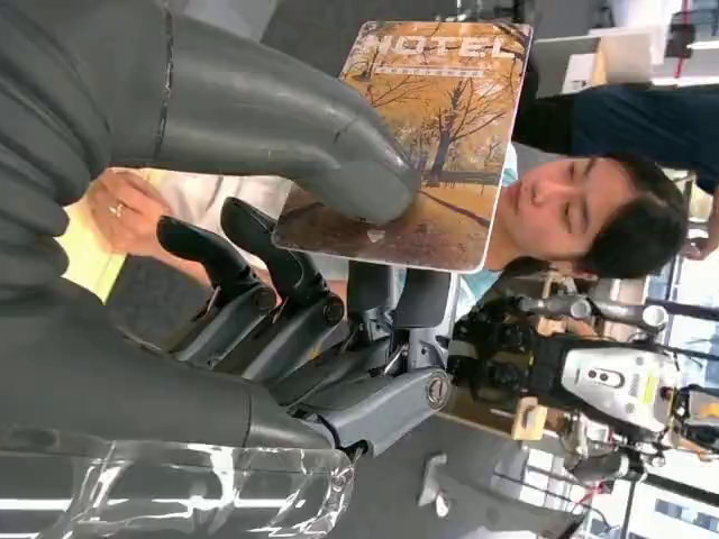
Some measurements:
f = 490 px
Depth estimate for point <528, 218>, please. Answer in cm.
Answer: ~65.9 cm.
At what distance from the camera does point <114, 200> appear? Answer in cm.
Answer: ~57.3 cm.
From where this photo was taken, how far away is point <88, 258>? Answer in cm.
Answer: ~57.2 cm.
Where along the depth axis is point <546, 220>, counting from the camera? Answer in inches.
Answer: ~25.3 in.
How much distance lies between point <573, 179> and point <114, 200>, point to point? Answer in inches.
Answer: ~22.1 in.
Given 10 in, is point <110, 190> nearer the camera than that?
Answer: No.
